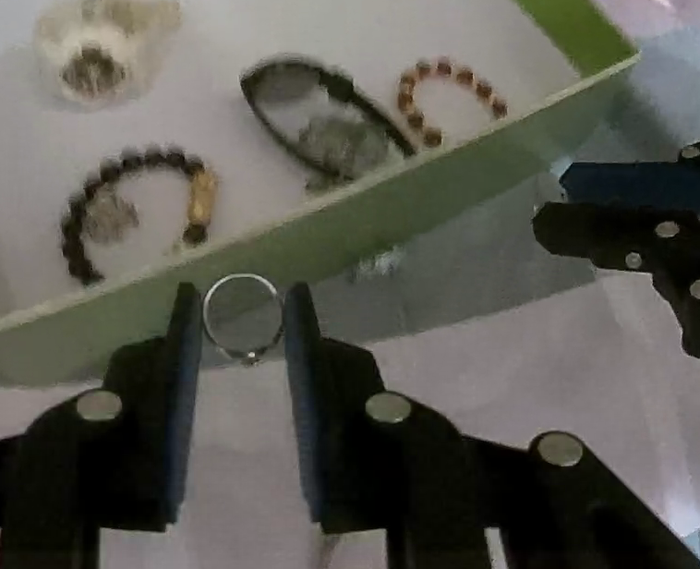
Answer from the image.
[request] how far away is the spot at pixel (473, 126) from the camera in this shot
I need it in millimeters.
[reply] About 262 mm.
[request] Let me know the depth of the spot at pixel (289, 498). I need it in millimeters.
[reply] About 193 mm.
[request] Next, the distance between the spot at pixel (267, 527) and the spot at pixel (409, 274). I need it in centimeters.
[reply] About 11.2 cm.
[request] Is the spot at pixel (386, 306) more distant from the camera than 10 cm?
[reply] Yes.
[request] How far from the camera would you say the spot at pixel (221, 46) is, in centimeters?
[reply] About 25.9 cm.
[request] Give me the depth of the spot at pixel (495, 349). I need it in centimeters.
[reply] About 22.6 cm.
